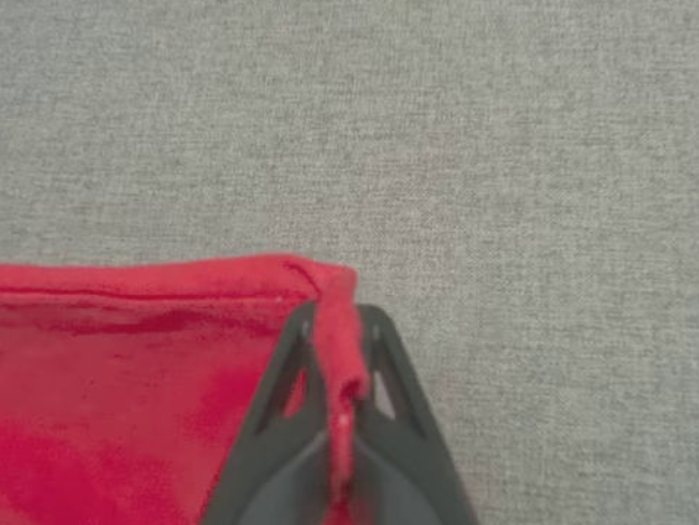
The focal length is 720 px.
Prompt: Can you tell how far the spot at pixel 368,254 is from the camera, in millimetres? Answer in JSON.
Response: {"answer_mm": 184}

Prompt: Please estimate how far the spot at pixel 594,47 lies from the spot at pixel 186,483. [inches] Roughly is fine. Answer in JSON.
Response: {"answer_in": 6}

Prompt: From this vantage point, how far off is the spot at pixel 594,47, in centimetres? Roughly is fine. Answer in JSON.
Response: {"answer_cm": 20}

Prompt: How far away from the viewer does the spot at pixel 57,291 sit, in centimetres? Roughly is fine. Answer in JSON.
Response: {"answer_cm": 17}

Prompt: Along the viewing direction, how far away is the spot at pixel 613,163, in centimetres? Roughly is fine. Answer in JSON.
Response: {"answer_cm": 19}

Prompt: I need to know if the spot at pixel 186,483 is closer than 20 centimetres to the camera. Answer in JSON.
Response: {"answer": true}

